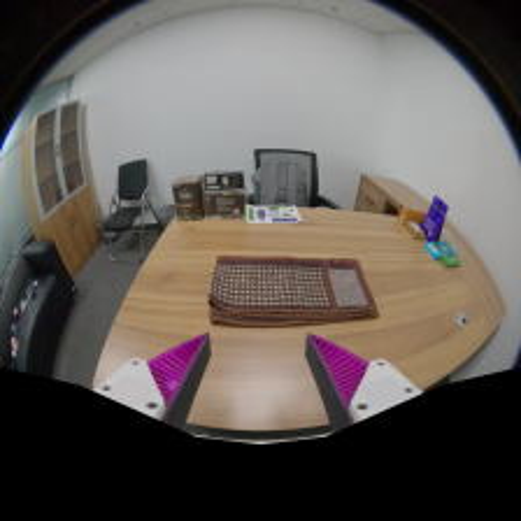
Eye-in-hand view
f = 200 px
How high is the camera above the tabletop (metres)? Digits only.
0.341

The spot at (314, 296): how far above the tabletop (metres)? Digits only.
0.018

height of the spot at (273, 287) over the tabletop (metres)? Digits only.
0.018

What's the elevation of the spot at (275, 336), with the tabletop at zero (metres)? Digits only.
0.000

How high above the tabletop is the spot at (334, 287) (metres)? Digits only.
0.018

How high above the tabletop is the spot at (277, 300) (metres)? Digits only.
0.018

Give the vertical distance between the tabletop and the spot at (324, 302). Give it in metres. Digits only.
0.017

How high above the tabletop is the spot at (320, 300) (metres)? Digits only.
0.017

